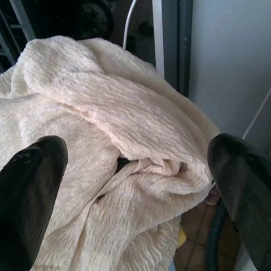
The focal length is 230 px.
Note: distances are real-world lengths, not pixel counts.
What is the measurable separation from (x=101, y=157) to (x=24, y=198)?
0.471 ft

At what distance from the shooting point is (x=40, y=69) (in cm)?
23.9

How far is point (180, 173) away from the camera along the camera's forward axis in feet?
0.64

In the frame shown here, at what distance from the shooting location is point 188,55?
2.603ft

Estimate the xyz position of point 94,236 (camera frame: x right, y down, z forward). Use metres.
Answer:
(-0.033, 0.082, 0.183)

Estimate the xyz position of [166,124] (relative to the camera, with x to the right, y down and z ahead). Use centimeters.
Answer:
(2.6, -0.9, 19.1)

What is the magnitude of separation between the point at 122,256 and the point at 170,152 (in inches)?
3.50

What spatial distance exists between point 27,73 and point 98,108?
107 millimetres

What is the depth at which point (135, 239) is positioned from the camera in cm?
18.2

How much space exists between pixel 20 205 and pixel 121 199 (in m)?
0.14

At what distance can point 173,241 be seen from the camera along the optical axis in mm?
201

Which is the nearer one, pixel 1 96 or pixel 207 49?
pixel 1 96

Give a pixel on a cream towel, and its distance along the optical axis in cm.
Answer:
[94, 124], 20.8 cm

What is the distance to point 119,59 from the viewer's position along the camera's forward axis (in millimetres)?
258

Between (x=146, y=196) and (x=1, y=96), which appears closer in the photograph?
(x=146, y=196)

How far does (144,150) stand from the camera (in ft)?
0.62

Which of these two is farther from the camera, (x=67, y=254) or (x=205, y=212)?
(x=205, y=212)

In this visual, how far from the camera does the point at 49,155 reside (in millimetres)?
84
